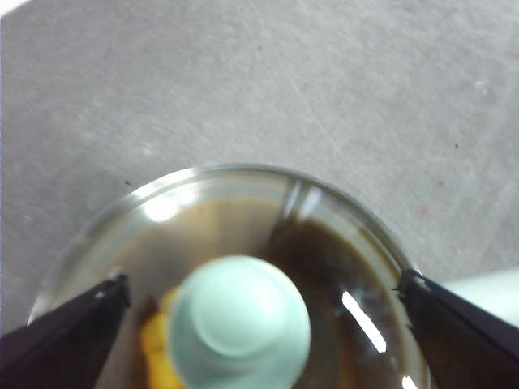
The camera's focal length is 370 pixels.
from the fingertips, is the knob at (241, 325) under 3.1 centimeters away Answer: yes
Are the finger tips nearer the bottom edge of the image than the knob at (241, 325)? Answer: no
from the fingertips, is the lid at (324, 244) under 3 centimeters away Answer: no
